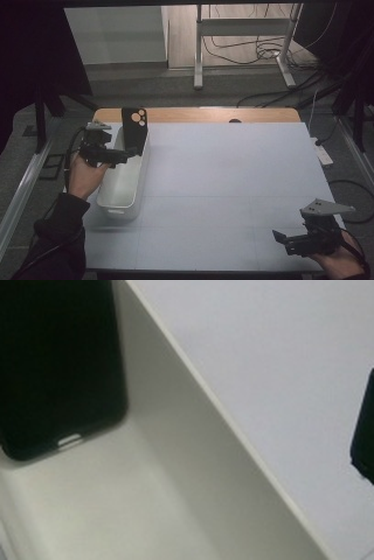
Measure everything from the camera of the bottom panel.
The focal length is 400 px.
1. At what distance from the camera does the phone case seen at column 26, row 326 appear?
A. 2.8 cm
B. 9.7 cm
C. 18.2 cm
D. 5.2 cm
C
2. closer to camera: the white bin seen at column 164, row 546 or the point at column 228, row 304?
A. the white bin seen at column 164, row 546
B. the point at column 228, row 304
A
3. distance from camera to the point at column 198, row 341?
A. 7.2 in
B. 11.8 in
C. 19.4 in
B
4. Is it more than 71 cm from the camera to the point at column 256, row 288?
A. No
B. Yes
A
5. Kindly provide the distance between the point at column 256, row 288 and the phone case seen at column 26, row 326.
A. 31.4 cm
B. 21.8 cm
B
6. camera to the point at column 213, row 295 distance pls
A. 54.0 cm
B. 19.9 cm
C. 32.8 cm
C
